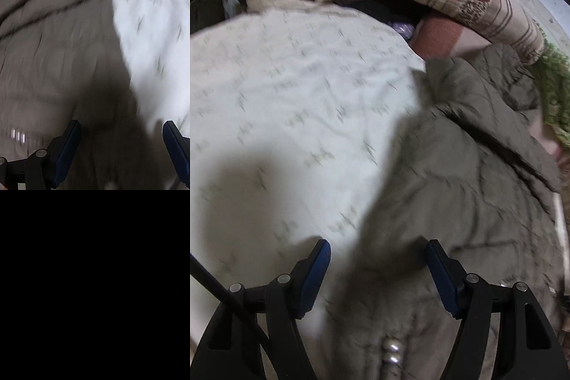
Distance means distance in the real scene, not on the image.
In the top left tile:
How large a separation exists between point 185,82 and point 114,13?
143 mm

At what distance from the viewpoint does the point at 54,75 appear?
6.57 inches

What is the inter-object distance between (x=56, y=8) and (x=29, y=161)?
234 millimetres

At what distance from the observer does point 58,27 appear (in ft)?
0.664

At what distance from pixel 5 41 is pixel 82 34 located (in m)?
0.196

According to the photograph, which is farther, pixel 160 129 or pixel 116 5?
pixel 116 5

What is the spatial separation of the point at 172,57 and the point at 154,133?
0.080 m

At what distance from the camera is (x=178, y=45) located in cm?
14.3

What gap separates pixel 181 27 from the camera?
149 mm

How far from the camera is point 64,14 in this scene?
0.212m

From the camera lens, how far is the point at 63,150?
83 mm

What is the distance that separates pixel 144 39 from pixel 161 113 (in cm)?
9.2

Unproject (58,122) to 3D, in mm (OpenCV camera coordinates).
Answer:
(-36, 26, 143)

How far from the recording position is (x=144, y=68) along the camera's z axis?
157mm

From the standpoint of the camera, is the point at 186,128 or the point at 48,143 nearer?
the point at 186,128

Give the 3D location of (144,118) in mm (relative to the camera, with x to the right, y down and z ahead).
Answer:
(45, 22, 137)

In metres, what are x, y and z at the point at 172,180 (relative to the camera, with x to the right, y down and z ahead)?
(0.063, 0.077, 0.108)

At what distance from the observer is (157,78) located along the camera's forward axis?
0.477ft

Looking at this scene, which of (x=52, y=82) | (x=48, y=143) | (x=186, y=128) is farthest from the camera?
(x=52, y=82)

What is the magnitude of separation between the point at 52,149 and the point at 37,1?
0.254m

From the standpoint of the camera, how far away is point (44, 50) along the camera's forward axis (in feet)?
0.633

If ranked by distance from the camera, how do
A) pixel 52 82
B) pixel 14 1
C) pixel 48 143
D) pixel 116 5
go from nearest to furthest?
pixel 48 143 < pixel 52 82 < pixel 116 5 < pixel 14 1

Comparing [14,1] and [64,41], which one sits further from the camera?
[14,1]
